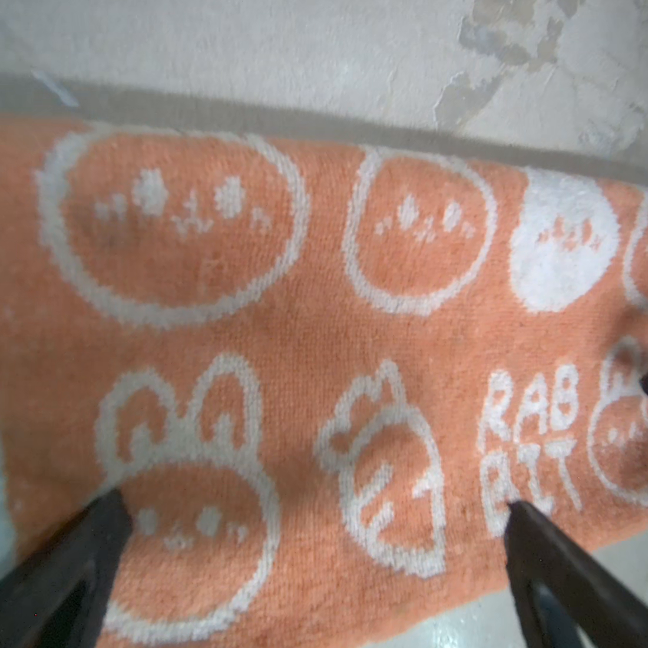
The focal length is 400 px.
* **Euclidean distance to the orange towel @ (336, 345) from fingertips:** 4.2 cm
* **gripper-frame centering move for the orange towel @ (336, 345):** right 0.7 cm, then up 2.9 cm
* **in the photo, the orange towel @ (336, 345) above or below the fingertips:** above
